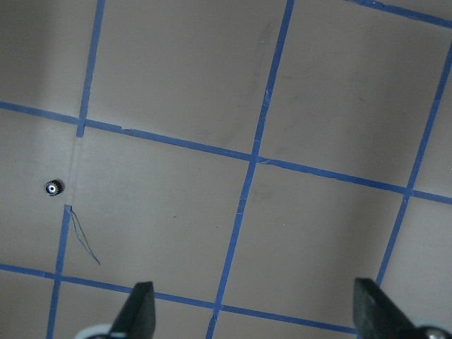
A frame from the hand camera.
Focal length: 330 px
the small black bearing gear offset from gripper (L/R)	left: 257mm
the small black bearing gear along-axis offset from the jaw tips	303mm
